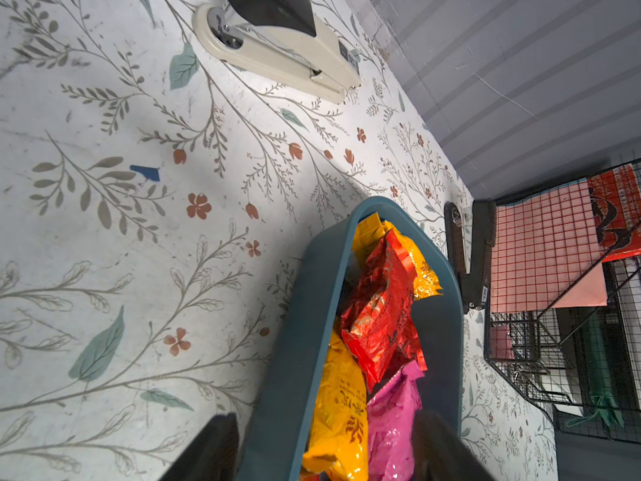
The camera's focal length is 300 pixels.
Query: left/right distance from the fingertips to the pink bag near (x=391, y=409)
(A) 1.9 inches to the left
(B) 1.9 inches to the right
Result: B
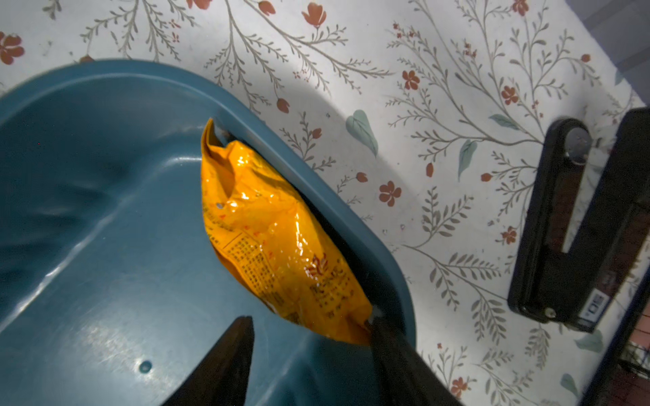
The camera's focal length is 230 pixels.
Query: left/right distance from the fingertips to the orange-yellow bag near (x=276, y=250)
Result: 0.7 inches to the left.
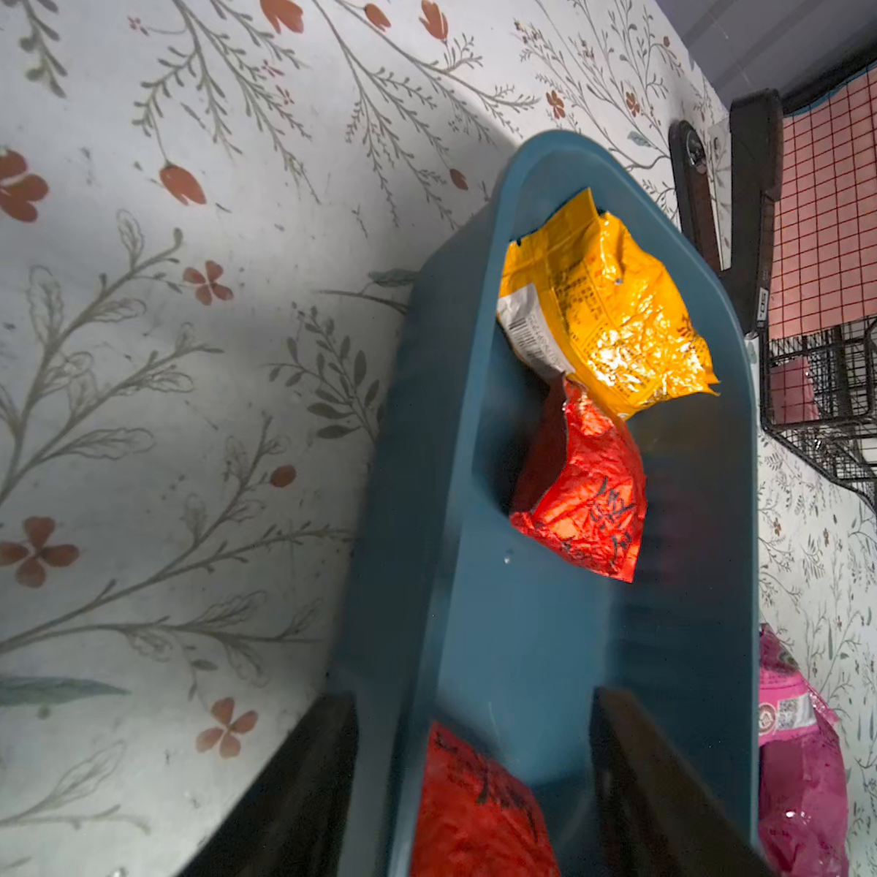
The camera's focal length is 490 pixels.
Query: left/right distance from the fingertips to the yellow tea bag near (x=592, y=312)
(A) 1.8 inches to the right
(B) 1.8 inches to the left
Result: A
